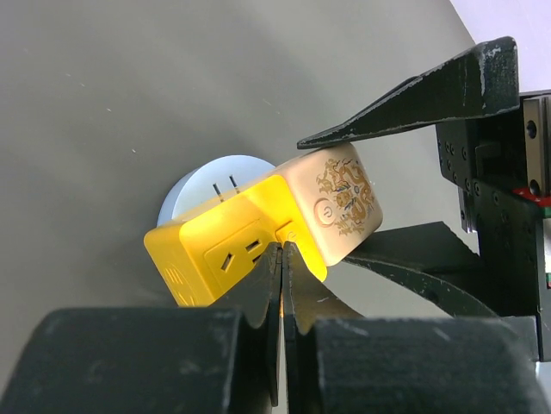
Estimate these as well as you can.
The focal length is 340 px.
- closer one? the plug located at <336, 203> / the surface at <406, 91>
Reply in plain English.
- The surface at <406, 91>, by the look of it.
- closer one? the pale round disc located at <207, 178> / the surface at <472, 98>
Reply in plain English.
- The surface at <472, 98>, by the look of it.
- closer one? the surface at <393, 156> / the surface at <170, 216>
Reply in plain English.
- The surface at <170, 216>, by the look of it.
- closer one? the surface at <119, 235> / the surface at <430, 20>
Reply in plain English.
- The surface at <119, 235>, by the look of it.
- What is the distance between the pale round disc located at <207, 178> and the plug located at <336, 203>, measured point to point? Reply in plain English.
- I'd say 80 mm.
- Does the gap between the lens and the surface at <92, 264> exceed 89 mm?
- yes
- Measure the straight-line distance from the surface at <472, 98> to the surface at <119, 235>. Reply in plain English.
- Roughly 188 mm.
